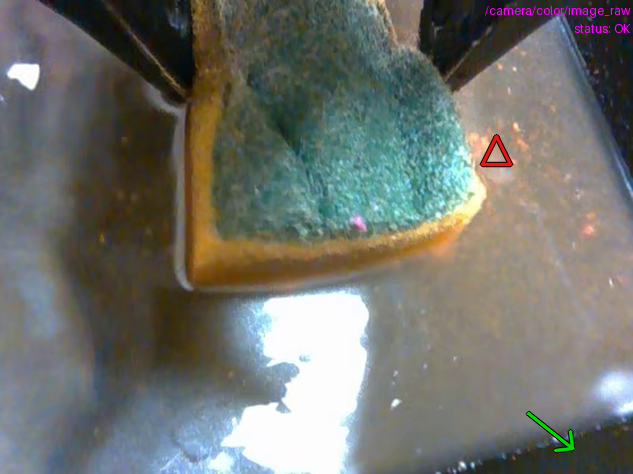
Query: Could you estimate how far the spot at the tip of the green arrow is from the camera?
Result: 8.7 cm.
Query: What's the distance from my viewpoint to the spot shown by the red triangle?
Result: 10.8 cm.
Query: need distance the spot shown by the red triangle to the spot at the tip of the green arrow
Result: 6.9 cm.
